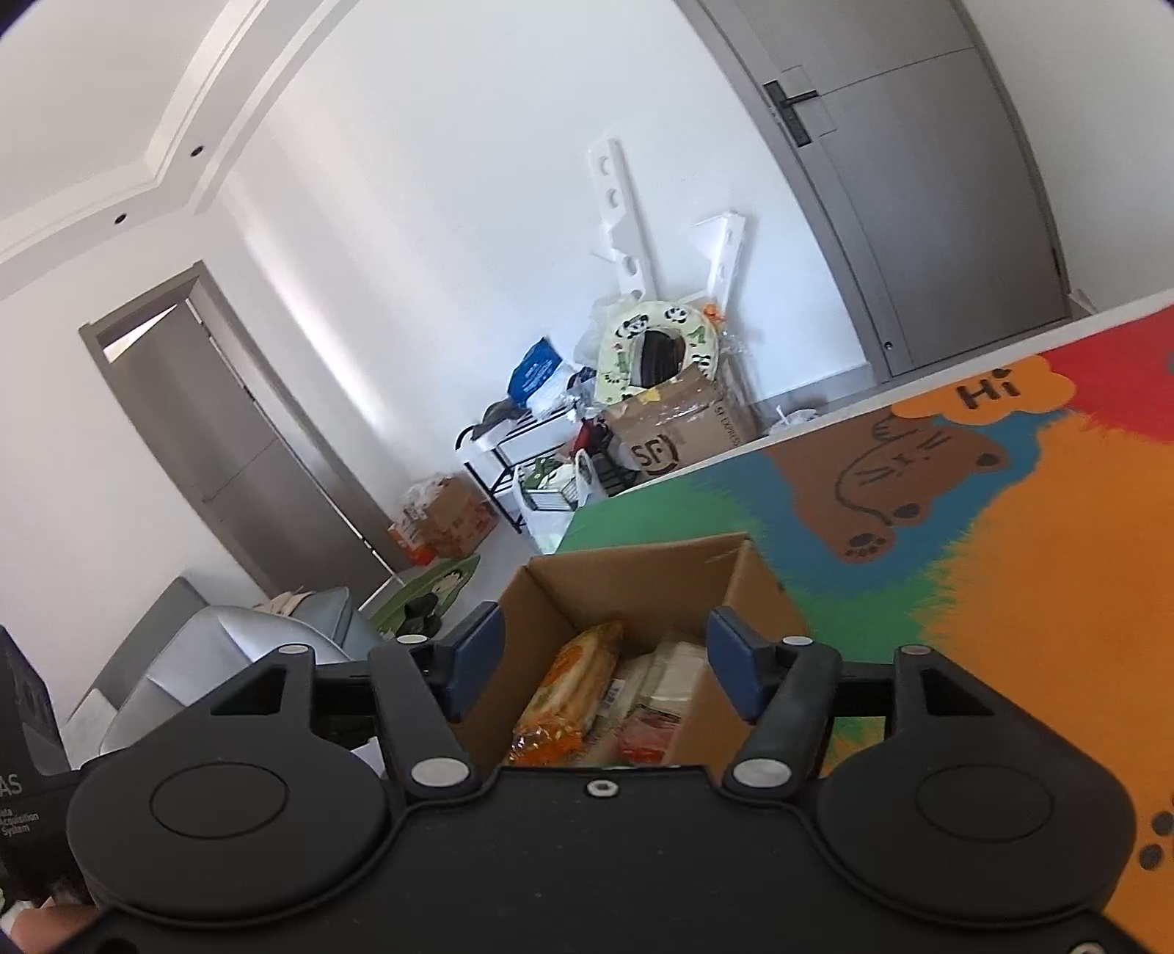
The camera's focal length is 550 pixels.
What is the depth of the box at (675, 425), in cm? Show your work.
Real size ≈ 37.4 cm
Opposite edges: (631, 449), (731, 397)
Size in the image = sqrt((731 - 631)^2 + (449 - 397)^2) = 113 px
Depth = focal length * real size / size in the image = 550 * 37.4 / 113 = 182.0 cm
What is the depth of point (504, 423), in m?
2.135
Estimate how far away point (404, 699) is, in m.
0.073
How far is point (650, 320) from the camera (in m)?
1.516
